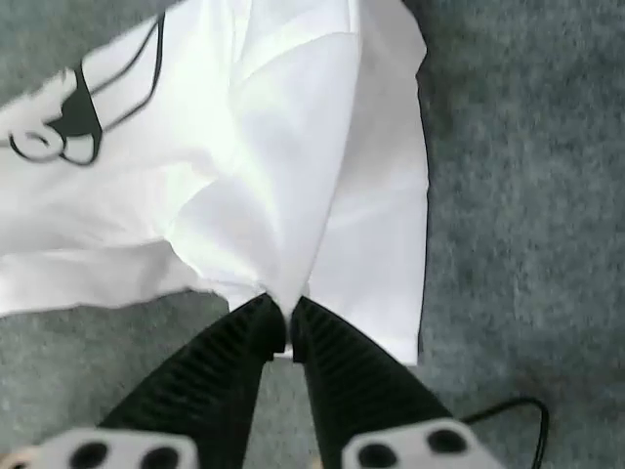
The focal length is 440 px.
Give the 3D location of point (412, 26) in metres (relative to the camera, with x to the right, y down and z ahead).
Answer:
(0.052, -0.099, 0.219)

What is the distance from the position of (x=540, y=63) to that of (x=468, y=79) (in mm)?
35

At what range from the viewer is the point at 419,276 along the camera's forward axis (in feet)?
0.83

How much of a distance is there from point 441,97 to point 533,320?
0.14 meters

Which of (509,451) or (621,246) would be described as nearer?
(621,246)

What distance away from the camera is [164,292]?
279mm

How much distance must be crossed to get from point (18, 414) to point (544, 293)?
1.202ft

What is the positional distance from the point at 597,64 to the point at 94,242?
288 mm

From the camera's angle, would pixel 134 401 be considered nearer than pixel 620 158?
Yes

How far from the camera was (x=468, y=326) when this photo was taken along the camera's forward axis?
0.26 meters

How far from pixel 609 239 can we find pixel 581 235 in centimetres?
1.5

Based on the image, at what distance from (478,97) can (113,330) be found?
0.26m

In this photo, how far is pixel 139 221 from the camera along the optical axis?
25.4 cm

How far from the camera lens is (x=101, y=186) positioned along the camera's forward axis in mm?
255

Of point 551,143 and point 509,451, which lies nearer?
point 551,143

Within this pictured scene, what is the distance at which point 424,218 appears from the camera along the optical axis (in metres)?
0.24

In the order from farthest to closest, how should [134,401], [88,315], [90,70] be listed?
[88,315] > [90,70] > [134,401]

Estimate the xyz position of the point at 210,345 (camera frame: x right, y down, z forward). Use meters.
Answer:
(-0.022, 0.027, 0.102)

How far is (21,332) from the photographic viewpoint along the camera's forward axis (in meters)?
0.30

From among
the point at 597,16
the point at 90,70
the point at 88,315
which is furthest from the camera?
the point at 88,315

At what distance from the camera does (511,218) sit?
245mm

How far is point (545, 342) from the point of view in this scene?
0.26 m

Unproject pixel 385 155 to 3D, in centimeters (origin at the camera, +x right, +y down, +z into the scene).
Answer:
(4.0, -3.7, 22.8)
